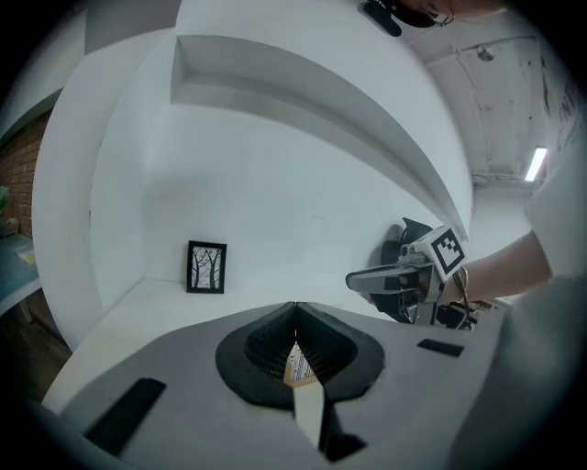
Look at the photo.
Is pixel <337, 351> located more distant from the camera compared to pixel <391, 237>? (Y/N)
N
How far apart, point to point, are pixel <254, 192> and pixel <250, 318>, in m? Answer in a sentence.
Going straight from pixel <254, 192> to pixel <250, 318> covers 0.387 m.
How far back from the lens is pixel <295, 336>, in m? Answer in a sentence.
Pixel <295, 336> lies at roughly 0.098 m from the camera.
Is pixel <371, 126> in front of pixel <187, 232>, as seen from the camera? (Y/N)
N
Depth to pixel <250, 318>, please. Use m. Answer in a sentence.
The depth of pixel <250, 318> is 0.076 m.
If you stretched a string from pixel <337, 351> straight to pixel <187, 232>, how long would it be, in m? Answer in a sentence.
A straight line from pixel <337, 351> to pixel <187, 232> would be 0.447 m long.
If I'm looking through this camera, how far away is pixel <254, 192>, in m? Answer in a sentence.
Measured from the camera, pixel <254, 192> is 0.404 m away.
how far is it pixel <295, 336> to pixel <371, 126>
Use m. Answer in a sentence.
The direct distance between pixel <295, 336> and pixel <371, 126> works out to 0.736 m.
